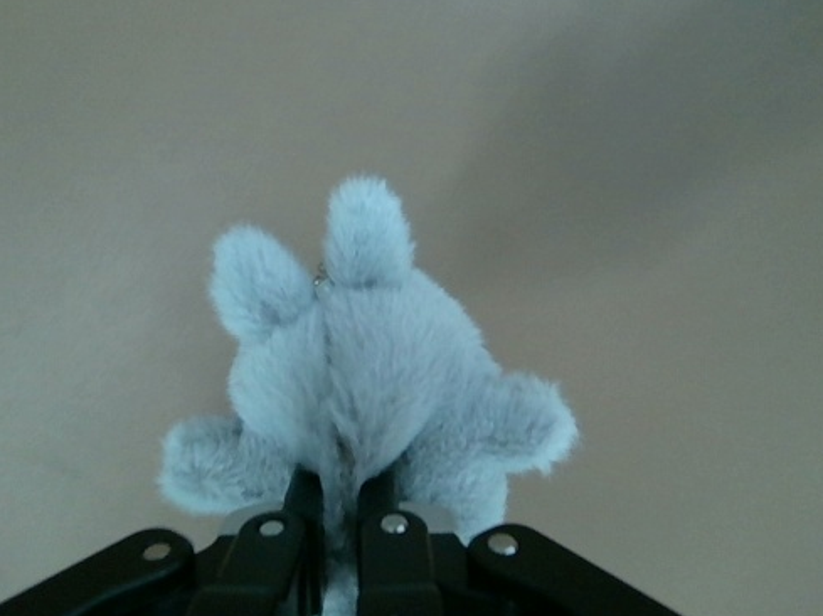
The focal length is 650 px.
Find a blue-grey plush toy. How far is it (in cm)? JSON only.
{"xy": [362, 372], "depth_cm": 14.1}
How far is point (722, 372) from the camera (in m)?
0.326
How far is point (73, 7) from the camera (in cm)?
30.0
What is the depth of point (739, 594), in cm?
35.4
